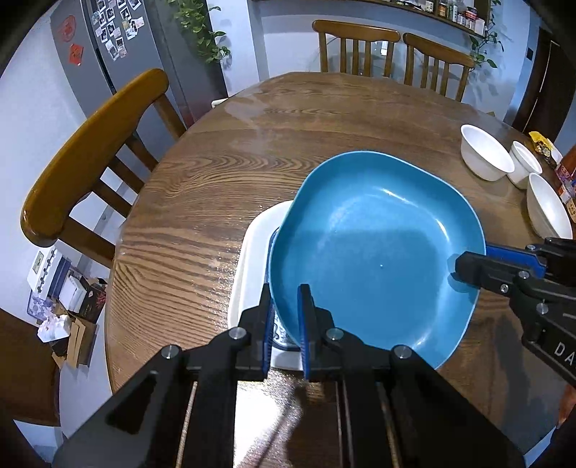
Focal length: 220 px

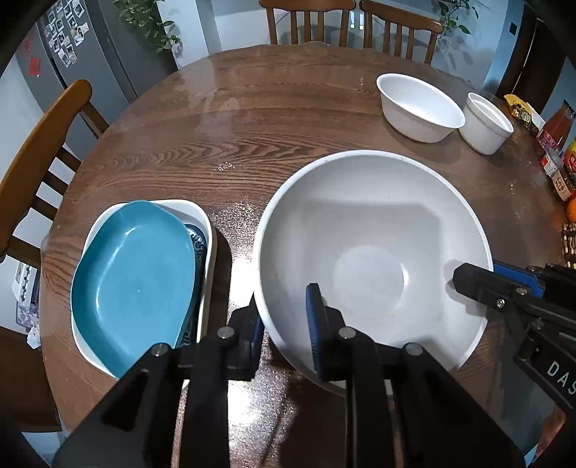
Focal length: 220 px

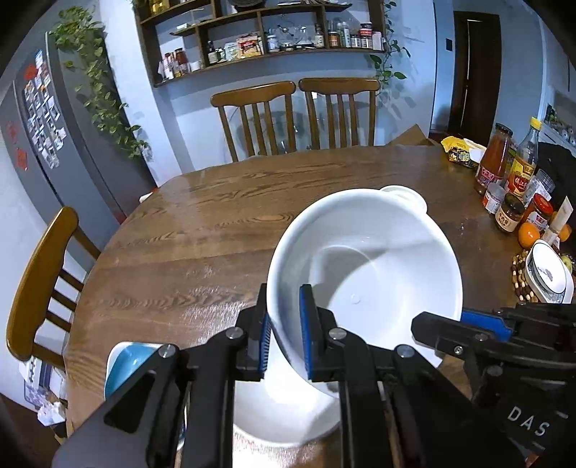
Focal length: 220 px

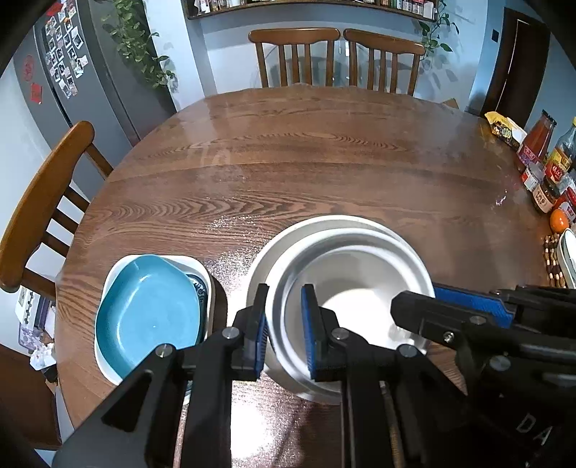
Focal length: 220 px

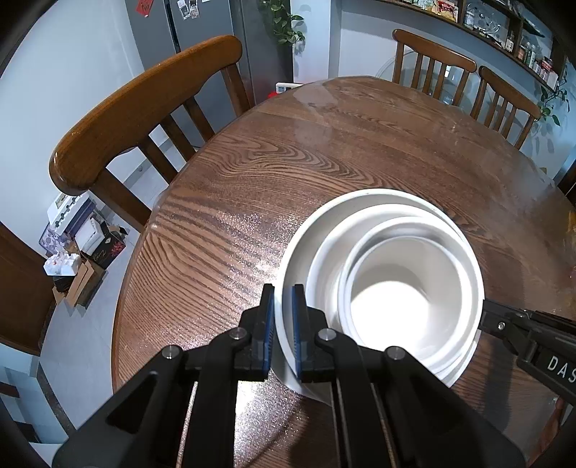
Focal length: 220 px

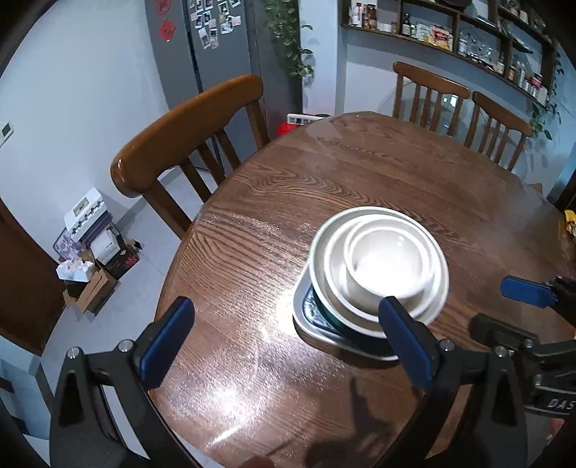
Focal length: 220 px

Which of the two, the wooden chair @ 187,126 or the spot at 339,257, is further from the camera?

the wooden chair @ 187,126

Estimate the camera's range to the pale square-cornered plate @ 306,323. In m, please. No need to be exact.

0.20 m

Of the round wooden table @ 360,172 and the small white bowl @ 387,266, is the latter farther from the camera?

no

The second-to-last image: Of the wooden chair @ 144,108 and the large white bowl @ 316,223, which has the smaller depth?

the large white bowl

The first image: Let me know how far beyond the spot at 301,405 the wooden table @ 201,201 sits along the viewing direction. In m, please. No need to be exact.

0.12 m

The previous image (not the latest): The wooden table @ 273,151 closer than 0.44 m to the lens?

yes

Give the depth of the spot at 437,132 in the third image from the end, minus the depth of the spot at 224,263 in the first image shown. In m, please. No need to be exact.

0.14 m

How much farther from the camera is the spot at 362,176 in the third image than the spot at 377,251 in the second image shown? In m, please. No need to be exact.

0.30 m

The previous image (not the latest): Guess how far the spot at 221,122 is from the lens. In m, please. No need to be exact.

1.10 m

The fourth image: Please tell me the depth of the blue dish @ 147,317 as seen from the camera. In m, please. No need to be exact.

0.17 m

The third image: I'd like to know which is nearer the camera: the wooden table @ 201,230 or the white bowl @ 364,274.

the white bowl

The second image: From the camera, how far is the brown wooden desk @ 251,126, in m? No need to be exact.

0.23 m

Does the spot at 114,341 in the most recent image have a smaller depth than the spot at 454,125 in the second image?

no

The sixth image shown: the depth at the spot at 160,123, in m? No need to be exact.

0.30 m

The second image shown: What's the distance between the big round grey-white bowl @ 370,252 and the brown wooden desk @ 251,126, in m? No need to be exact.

0.19 m

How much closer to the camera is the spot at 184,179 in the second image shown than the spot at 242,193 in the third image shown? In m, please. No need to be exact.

0.26 m

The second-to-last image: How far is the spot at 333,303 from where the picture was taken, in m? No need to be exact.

0.11 m

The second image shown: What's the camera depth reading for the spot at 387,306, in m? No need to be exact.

0.13 m

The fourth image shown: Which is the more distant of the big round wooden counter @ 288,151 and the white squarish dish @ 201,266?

the big round wooden counter

